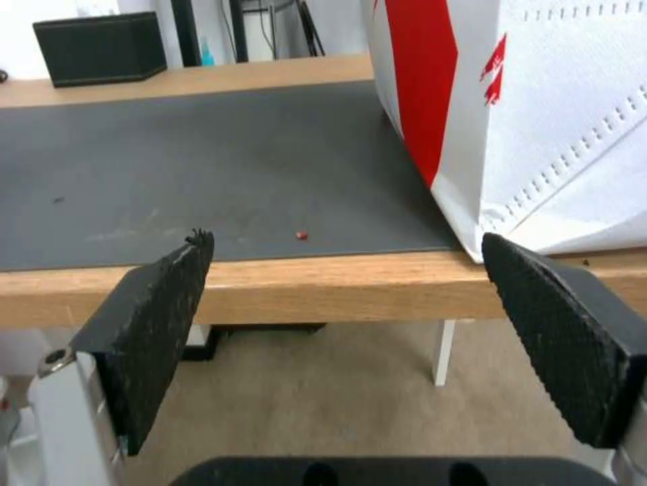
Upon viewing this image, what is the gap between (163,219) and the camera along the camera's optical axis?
274mm

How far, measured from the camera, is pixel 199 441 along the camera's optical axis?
0.970 m

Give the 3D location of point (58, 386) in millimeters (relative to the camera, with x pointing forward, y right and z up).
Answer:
(65, -54, -22)

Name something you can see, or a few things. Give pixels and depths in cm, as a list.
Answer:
- tiny red crumb (300, 235): 24.6 cm

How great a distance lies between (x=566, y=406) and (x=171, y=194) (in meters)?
0.309

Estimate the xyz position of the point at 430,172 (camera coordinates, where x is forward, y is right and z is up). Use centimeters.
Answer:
(22.5, 7.3, 3.6)

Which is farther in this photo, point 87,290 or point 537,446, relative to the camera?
point 537,446

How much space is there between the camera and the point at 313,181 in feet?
1.000

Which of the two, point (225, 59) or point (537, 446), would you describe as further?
point (225, 59)

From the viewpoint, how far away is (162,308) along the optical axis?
0.089 metres

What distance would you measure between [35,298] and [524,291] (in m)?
0.301

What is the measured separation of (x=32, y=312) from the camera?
0.779 ft

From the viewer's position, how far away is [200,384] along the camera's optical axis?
1.107 m

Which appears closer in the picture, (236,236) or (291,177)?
(236,236)

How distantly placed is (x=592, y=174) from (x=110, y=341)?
234 millimetres

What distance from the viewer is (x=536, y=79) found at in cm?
16.7

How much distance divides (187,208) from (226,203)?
0.035 m

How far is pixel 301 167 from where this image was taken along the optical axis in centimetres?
32.7
